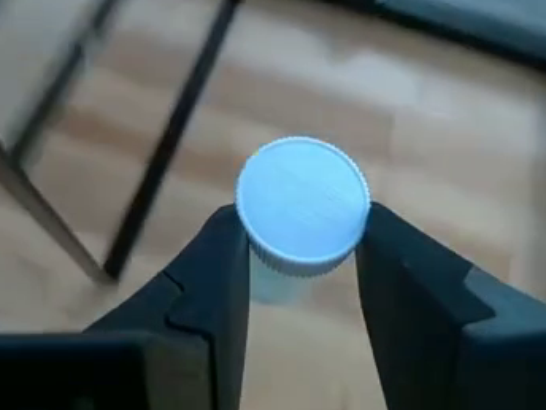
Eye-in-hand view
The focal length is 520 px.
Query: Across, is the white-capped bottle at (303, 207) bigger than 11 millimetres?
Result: yep
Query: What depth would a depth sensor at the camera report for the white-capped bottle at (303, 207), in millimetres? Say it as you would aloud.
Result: ninety-six millimetres
